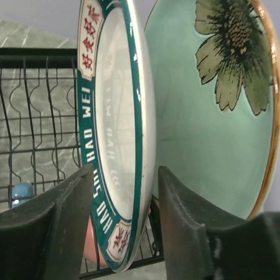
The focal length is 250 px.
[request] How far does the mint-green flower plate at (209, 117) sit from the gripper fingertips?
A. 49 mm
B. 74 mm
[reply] B
